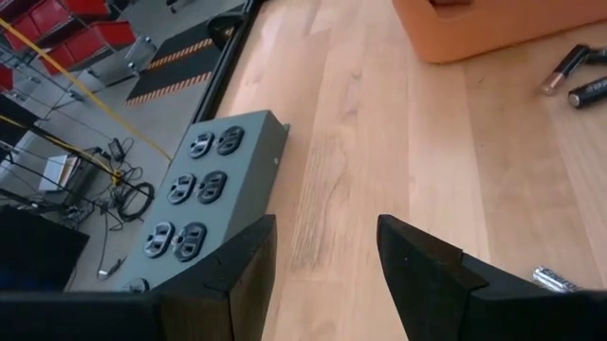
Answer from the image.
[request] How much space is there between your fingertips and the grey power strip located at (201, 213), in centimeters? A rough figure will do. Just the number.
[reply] 18
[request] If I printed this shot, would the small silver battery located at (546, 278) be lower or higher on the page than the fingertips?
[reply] lower
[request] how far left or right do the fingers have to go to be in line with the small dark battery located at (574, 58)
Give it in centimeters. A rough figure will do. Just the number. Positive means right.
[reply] +18
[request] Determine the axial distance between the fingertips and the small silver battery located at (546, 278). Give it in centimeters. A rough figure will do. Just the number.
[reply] 3
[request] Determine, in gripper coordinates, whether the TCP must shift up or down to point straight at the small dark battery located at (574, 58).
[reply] up
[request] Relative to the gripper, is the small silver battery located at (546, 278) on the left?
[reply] nope
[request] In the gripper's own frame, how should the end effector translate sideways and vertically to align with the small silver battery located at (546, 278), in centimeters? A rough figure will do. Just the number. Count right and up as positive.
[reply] +11, -5
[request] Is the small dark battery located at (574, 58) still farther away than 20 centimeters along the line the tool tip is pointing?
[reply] nope
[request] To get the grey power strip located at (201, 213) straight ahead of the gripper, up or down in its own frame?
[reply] down
